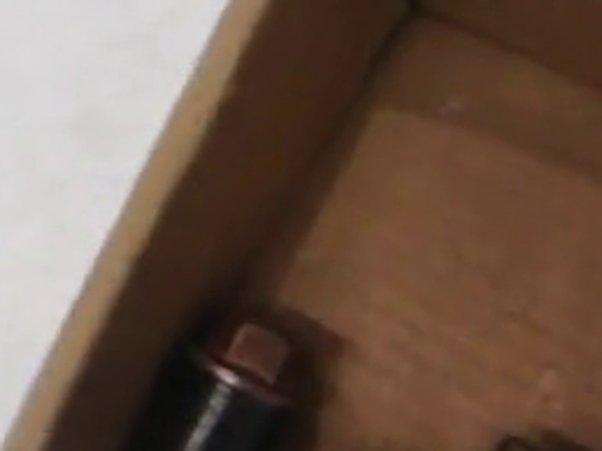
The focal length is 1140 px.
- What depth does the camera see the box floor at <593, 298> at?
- about 18.0 centimetres
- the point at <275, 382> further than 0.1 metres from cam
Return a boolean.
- true
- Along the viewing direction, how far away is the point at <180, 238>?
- about 16.8 centimetres
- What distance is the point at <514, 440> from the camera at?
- about 17.1 centimetres
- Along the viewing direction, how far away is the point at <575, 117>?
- about 18.4 centimetres
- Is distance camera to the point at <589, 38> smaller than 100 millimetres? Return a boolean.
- false
